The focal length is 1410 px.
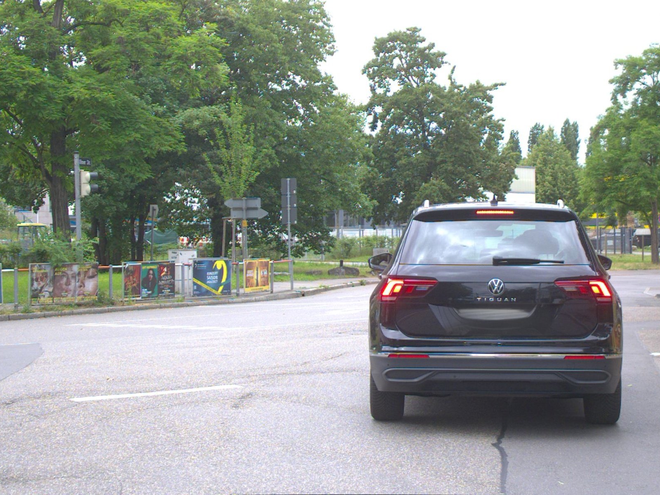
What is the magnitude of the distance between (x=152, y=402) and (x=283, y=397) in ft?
3.64

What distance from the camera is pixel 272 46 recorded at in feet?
185

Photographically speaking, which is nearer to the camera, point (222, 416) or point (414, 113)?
point (222, 416)

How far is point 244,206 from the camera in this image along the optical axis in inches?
2091

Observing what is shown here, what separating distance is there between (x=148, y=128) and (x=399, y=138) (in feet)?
113

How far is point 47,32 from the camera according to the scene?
119 ft

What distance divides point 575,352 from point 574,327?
167 mm

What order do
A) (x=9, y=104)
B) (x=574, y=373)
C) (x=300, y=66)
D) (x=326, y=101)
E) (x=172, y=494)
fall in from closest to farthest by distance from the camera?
(x=172, y=494), (x=574, y=373), (x=9, y=104), (x=300, y=66), (x=326, y=101)

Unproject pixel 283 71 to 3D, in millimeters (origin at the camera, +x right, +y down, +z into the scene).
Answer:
(-1794, -6780, 54655)

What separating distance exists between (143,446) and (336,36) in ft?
163

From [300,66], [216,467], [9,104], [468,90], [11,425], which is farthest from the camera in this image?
[468,90]

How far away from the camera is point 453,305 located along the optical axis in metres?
9.51

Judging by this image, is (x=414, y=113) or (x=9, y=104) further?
(x=414, y=113)

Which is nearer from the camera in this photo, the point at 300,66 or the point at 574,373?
the point at 574,373

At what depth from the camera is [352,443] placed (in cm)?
935

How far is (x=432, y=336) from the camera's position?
31.2 feet

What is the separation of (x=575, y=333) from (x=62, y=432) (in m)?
3.71

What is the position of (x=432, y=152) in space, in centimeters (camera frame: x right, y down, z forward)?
(494, -455, 6830)

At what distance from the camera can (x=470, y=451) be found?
29.6 feet

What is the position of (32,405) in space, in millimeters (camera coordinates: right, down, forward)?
(-2475, 1306, 11802)

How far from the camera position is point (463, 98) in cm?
6911

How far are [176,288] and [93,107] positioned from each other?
20.0ft

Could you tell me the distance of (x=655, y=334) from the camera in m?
19.7
